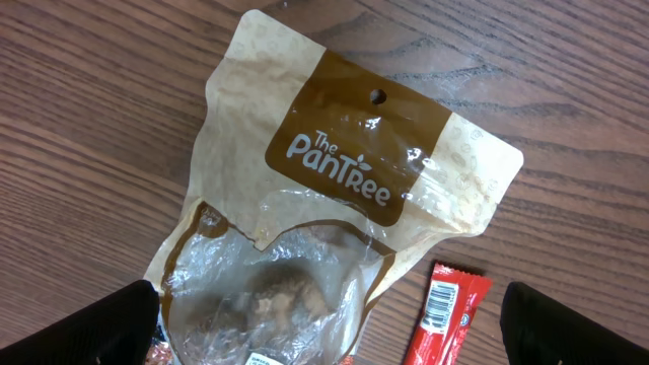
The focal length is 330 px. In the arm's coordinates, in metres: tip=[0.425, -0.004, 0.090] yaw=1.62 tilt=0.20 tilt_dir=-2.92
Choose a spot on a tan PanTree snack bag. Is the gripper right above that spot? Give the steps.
Tan PanTree snack bag: pixel (346, 173)
Going straight down, the gripper lands at: (328, 218)
Offset right in the picture ≈ 0.008 m
Offset up in the picture ≈ 0.023 m
Picture right, in the arm's axes = (cos(yaw), sin(yaw)) = (cos(1.62), sin(1.62)) = (-0.049, 0.999)
Picture up, in the arm's axes = (-sin(yaw), cos(yaw)) = (-0.999, -0.049)
Move = offset right · picture right + offset up · picture up = 0.008 · (-0.049, 0.999) + 0.023 · (-0.999, -0.049) = (-0.023, 0.007) m
New position = tip + move = (0.425, -0.004) + (-0.023, 0.007) = (0.402, 0.003) m
Distance to move = √((-0.023)² + 0.007²) = 0.024 m
Lined up (within 0.02 m)? 0.024 ≥ 0.02, so no
